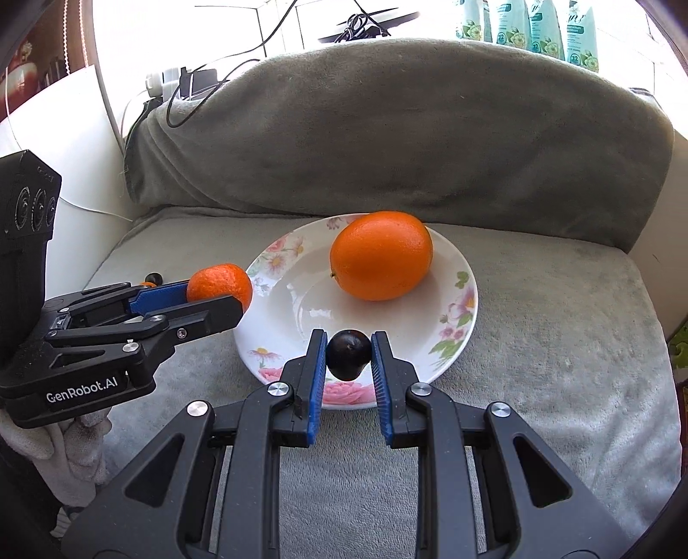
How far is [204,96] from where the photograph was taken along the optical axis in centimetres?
23.5

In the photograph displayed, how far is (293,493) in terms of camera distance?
111 millimetres

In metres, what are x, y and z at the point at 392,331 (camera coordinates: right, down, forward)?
(0.033, 0.042, 0.184)

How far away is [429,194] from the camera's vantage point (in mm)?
259

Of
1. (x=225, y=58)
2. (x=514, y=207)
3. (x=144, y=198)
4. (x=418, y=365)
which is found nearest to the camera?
(x=418, y=365)

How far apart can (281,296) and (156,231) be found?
34.0 cm

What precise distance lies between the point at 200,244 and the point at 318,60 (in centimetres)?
26.9

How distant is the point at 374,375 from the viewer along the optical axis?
10.1cm

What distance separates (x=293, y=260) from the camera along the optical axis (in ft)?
0.766

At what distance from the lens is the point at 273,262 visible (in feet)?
0.743

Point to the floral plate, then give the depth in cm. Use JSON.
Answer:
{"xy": [467, 297], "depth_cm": 16.6}

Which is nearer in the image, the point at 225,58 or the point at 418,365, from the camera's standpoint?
the point at 418,365

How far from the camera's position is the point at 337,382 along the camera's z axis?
147 millimetres

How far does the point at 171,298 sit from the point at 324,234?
5.78 inches

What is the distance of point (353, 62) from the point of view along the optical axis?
179 millimetres

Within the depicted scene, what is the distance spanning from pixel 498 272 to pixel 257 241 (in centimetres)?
26.1

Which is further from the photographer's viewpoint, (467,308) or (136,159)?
(136,159)

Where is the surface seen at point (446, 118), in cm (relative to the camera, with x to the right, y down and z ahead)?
(8.9, -13.6, 19.4)

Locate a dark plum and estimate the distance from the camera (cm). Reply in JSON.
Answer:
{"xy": [348, 354], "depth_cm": 10.9}
